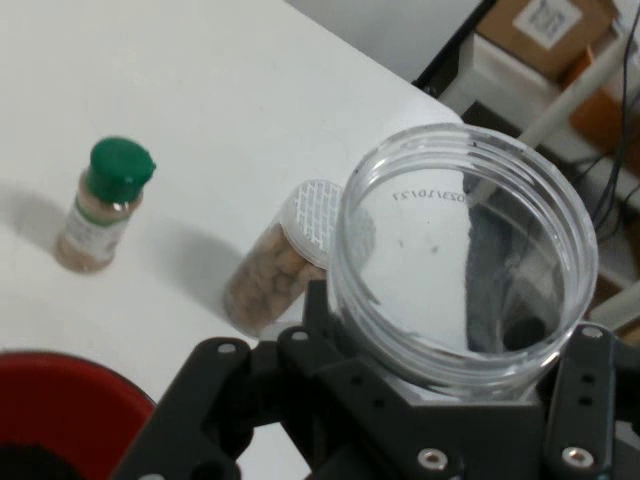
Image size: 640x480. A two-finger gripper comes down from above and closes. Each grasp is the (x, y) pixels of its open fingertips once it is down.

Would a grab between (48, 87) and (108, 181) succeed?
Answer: No

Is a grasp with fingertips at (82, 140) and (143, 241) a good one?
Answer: Yes

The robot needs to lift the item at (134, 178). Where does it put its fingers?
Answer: [[60, 171], [157, 210]]

